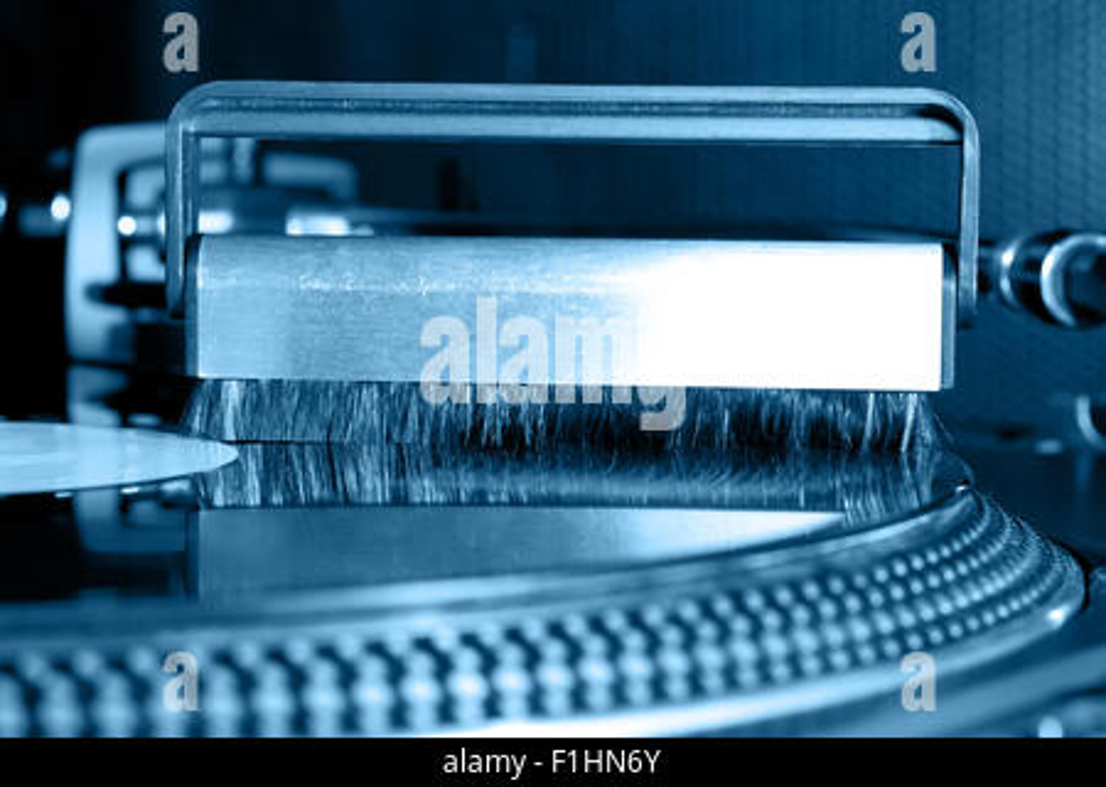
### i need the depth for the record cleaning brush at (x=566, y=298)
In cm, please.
24.1cm

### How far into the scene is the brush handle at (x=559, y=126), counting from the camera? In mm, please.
244mm

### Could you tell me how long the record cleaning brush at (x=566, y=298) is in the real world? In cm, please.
9.7cm

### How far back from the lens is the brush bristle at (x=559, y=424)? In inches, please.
10.0in

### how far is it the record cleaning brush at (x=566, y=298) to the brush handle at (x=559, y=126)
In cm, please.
2.1cm

